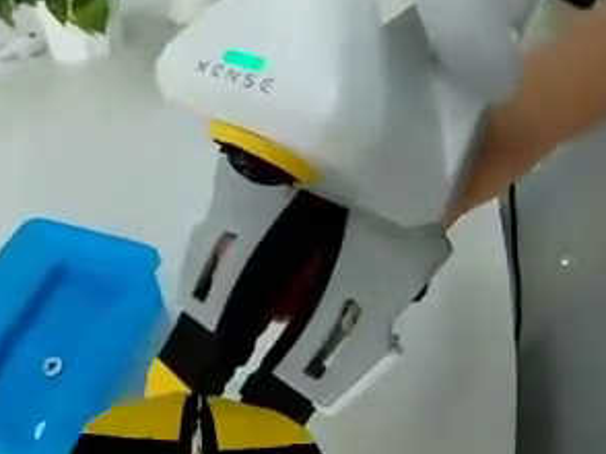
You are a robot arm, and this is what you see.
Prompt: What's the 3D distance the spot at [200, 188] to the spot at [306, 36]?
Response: 34.0 centimetres

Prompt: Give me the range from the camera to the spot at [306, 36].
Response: 7.5 centimetres

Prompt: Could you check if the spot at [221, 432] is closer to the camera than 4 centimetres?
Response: no

